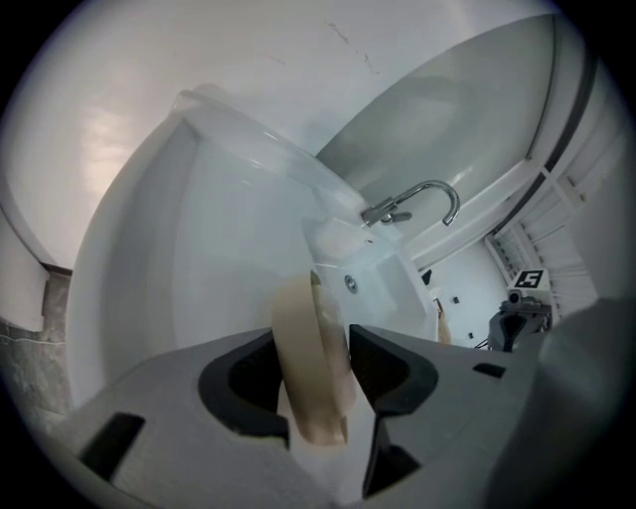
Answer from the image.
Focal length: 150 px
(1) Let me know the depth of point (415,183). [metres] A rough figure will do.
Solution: 0.66 metres.
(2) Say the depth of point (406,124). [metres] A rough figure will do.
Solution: It's 0.37 metres away.
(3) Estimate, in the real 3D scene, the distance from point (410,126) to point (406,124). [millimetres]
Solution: It's about 22 millimetres.
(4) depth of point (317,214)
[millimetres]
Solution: The depth is 275 millimetres.
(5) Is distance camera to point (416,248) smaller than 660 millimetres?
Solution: No
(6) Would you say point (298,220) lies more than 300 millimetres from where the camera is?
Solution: No
